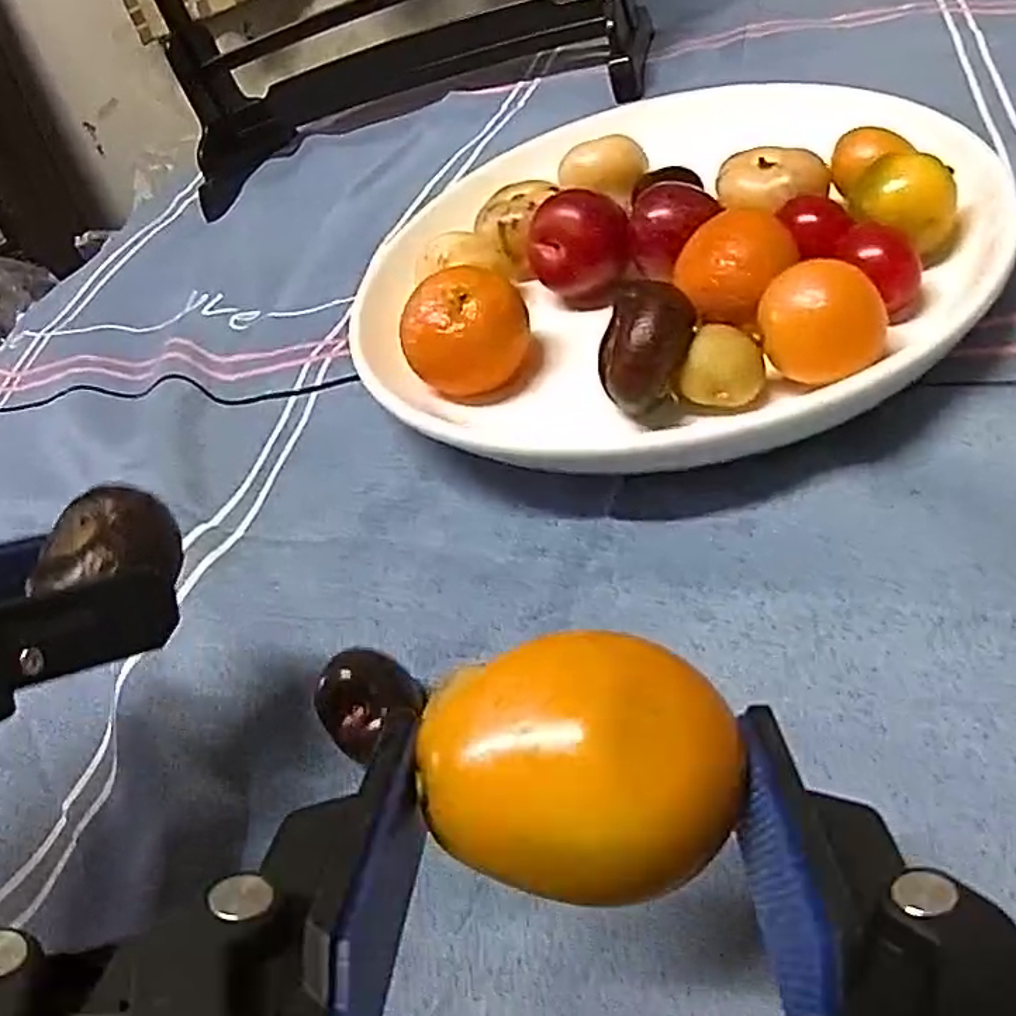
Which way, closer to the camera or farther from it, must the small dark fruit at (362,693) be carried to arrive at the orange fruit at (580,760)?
Closer.

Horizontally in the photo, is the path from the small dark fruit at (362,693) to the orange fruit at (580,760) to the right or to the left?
Right.

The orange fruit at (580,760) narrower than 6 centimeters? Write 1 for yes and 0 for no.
1

